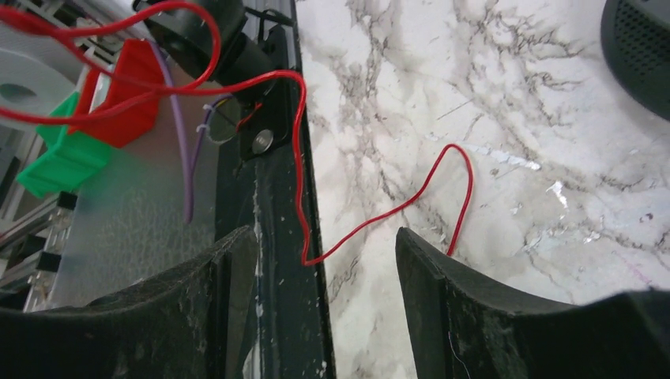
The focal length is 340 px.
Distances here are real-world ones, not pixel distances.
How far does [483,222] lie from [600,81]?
119mm

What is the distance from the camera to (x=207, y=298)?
3.71 inches

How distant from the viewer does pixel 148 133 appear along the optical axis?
1.847 ft

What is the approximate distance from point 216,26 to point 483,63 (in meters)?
0.23

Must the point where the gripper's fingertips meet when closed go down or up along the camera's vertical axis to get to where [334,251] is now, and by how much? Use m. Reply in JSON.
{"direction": "down", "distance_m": 0.030}

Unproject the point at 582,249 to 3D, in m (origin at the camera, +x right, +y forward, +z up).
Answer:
(0.140, 0.193, -0.033)

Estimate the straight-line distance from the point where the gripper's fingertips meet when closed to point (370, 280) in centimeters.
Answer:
12.1

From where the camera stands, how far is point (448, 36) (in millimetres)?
303

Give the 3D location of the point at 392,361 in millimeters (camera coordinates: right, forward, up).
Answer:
(37, 226, -112)

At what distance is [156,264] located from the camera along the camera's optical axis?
1.338ft

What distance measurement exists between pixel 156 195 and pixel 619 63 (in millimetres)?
508

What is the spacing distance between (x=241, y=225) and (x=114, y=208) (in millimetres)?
304

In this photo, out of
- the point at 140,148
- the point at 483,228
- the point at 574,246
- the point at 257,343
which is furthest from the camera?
the point at 140,148

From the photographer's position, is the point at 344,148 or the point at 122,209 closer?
the point at 344,148

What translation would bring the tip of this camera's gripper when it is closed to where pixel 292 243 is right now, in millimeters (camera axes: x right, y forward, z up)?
(-35, 161, -28)

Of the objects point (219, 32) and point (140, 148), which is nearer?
point (219, 32)

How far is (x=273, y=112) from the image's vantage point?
0.39 meters

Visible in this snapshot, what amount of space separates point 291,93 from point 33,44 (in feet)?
1.67

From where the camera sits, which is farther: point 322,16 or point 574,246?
point 322,16

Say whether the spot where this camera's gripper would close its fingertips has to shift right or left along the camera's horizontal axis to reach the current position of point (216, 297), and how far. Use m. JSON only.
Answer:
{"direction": "left", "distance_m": 0.030}

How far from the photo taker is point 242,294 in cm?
12.7

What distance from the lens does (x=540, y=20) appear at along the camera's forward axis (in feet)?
0.86

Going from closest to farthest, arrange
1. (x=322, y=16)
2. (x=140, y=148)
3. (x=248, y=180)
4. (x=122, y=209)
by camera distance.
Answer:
(x=248, y=180) → (x=322, y=16) → (x=122, y=209) → (x=140, y=148)

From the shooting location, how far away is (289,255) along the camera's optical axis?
306 millimetres

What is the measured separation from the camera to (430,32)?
0.32m

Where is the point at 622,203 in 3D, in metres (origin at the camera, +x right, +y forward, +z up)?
(0.161, 0.191, -0.007)

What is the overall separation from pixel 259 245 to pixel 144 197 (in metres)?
0.26
